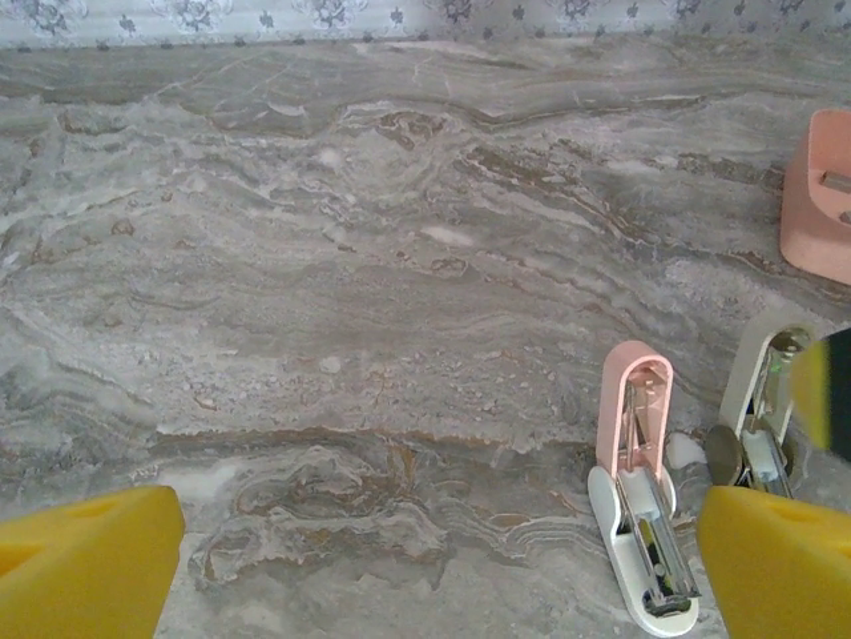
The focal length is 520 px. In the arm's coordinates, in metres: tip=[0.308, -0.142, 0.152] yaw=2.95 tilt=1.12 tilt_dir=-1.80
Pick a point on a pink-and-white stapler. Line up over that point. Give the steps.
Pink-and-white stapler: at (641, 506)
Going straight down, the gripper lands at: (415, 633)
Gap right in the image ≈ 0.091 m
Gap up in the image ≈ 0.043 m
Image right, in the arm's axes = (cos(yaw), sin(yaw)) = (cos(2.95), sin(2.95)) = (-0.982, 0.190)
Image up, in the arm's axes = (-sin(yaw), cos(yaw)) = (-0.190, -0.982)
Move = gap right · image right + gap up · image up = 0.091 · (-0.982, 0.190) + 0.043 · (-0.190, -0.982) = (-0.098, -0.025) m
Target = tip + move = (0.308, -0.142) + (-0.098, -0.025) = (0.210, -0.167) m
Length of the move = √((-0.098)² + (-0.025)²) = 0.101 m
Already lined up (within 0.02 m)? 0.101 ≥ 0.02, so no
